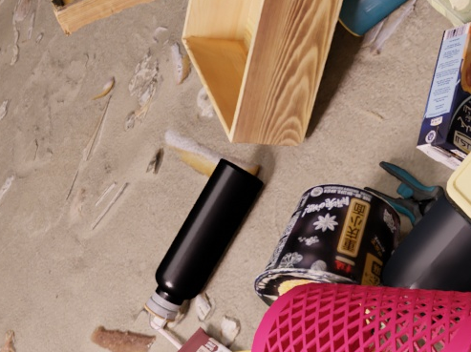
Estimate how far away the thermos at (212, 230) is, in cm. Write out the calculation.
Edge pixels: (244, 169), (158, 317)
Actual span parallel to the image plane ~ 21.4 cm
Span in the image = sqrt((244 - 158)**2 + (317 - 169)**2) = 171 px
Focal length ~ 880 px
Distance from the camera = focal length * actual span / span in the image = 880 * 21.4 / 171 = 110.1 cm
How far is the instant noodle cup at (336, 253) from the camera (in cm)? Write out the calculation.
Edge pixels: (256, 293), (398, 213)
Actual span parallel to the image plane ~ 15.9 cm
Span in the image = sqrt((398 - 256)**2 + (293 - 213)**2) = 163 px
Distance from the camera = focal length * actual span / span in the image = 880 * 15.9 / 163 = 85.8 cm
